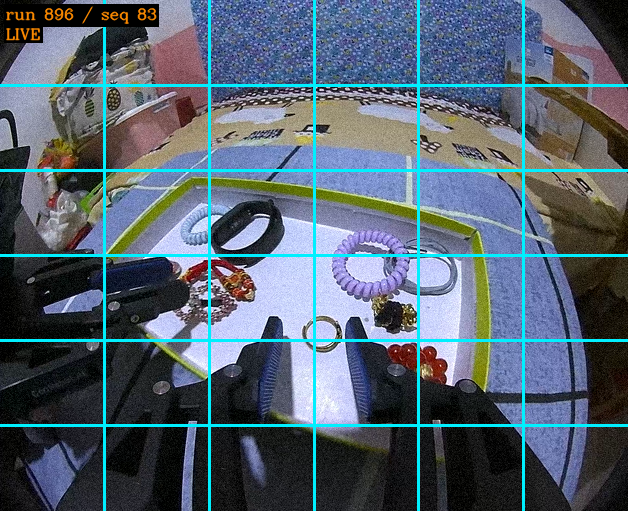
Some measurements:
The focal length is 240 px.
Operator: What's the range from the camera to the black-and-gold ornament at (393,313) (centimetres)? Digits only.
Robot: 12.8
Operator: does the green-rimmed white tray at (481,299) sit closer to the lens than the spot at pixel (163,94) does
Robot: Yes
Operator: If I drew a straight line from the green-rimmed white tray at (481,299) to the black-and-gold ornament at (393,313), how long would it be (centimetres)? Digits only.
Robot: 5.5
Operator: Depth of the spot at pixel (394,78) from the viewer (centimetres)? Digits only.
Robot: 90.6
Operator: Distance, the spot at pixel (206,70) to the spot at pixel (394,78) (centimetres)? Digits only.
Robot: 106.7
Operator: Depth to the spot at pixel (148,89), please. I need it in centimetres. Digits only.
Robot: 68.2
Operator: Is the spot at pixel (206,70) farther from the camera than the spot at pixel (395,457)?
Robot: Yes
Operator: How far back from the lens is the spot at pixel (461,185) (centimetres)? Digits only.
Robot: 23.7
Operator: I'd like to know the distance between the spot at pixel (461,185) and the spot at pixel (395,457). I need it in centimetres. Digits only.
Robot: 28.5
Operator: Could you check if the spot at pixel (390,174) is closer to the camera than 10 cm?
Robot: No
